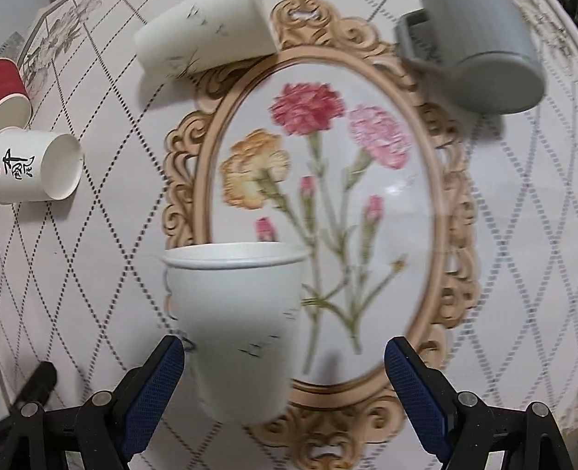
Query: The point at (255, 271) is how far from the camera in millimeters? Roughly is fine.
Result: around 110mm
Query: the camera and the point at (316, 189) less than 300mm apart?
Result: yep
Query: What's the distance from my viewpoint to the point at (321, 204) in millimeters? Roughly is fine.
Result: around 174mm
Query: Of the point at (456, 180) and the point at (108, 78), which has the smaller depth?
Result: the point at (456, 180)
